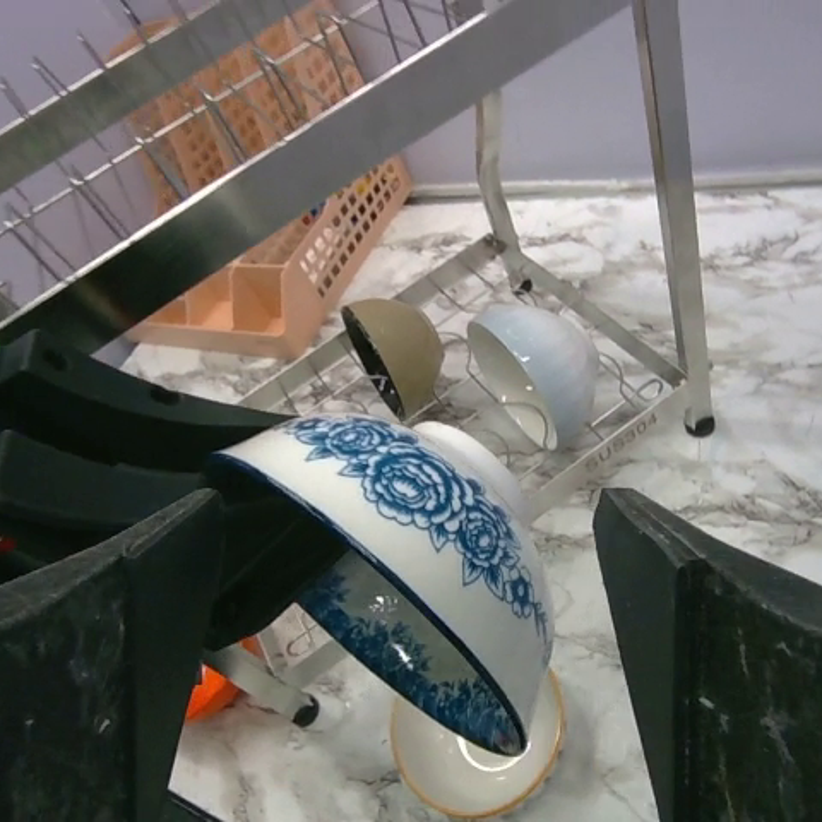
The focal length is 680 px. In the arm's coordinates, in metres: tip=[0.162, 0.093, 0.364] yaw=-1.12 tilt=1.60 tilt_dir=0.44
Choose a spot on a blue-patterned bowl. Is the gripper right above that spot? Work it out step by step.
Blue-patterned bowl: at (440, 603)
Going straight down, the gripper lands at: (417, 506)
Offset right in the picture ≈ 0.003 m
Offset up in the picture ≈ -0.021 m
Picture right, in the arm's axes = (cos(yaw), sin(yaw)) = (cos(-1.12), sin(-1.12)) = (0.436, -0.900)
Picture up, in the arm's axes = (-sin(yaw), cos(yaw)) = (0.900, 0.436)
Move = offset right × picture right + offset up × picture up = 0.003 × (0.436, -0.900) + (-0.021) × (0.900, 0.436) = (-0.018, -0.012) m
Goal = tip + move = (0.162, 0.093) + (-0.018, -0.012) = (0.144, 0.081) m
Length of the move = √((-0.018)² + (-0.012)²) = 0.022 m
Lined up (within 0.02 m)? 0.022 ≥ 0.02, so no
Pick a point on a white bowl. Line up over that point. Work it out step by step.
White bowl: at (470, 783)
Going straight down, the gripper lands at: (417, 506)
Offset right in the picture ≈ -0.095 m, ignoring height (the point only appears right of the landing spot because of the viewpoint)
Offset up in the picture ≈ 0.022 m, ignoring height (the point only appears below the landing spot because of the viewpoint)
Picture right, in the arm's axes = (cos(yaw), sin(yaw)) = (cos(-1.12), sin(-1.12)) = (0.436, -0.900)
Picture up, in the arm's axes = (-sin(yaw), cos(yaw)) = (0.900, 0.436)
Move = offset right × picture right + offset up × picture up = -0.095 × (0.436, -0.900) + 0.022 × (0.900, 0.436) = (-0.022, 0.095) m
Goal = tip + move = (0.162, 0.093) + (-0.022, 0.095) = (0.140, 0.188) m
Length of the move = √((-0.022)² + 0.095²) = 0.098 m
Already lined up (within 0.02 m)? 0.098 ≥ 0.02, so no
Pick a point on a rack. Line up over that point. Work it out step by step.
Rack: at (451, 52)
Going straight down, the gripper lands at: (417, 506)
Offset right in the picture ≈ 0.018 m
Offset up in the picture ≈ 0.208 m
Picture right, in the arm's axes = (cos(yaw), sin(yaw)) = (cos(-1.12), sin(-1.12)) = (0.436, -0.900)
Picture up, in the arm's axes = (-sin(yaw), cos(yaw)) = (0.900, 0.436)
Move = offset right × picture right + offset up × picture up = 0.018 × (0.436, -0.900) + 0.208 × (0.900, 0.436) = (0.195, 0.074) m
Goal = tip + move = (0.162, 0.093) + (0.195, 0.074) = (0.357, 0.167) m
Length of the move = √(0.195² + 0.074²) = 0.209 m
Already lined up (within 0.02 m)? 0.209 ≥ 0.02, so no
